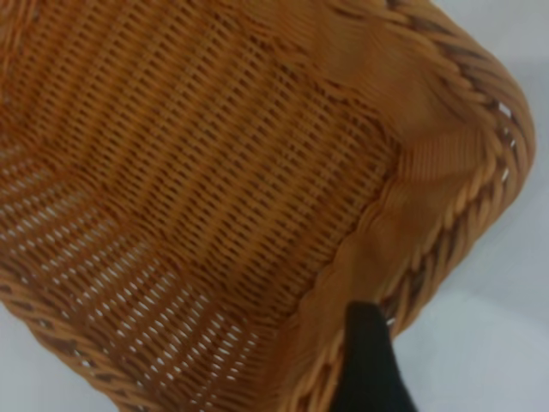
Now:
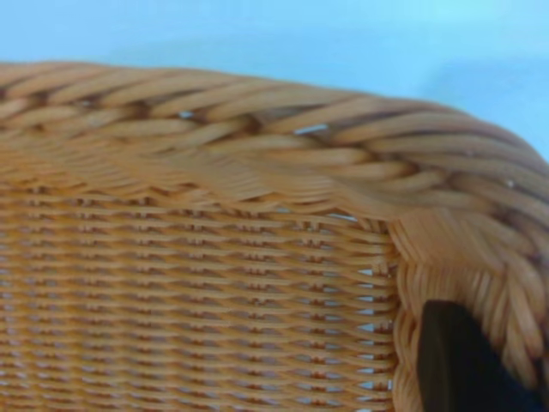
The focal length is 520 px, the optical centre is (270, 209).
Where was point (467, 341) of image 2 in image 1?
on the gripper
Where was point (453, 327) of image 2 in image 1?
on the gripper
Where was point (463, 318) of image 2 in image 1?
on the gripper
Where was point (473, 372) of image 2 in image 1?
on the gripper
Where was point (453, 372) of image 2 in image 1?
on the gripper
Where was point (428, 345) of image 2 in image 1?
on the gripper
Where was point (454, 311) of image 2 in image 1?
on the gripper
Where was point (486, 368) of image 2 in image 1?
on the gripper
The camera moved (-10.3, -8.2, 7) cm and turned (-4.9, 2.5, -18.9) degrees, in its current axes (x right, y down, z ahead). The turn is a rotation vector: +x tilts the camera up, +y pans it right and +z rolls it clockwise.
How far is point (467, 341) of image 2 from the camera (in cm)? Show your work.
Match in image 1: it moves with the camera, so can't triangulate
Depth by eye ≈ 10.4 cm
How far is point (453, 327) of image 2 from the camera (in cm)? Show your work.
Match in image 1: it moves with the camera, so can't triangulate
Depth by eye ≈ 10.9 cm
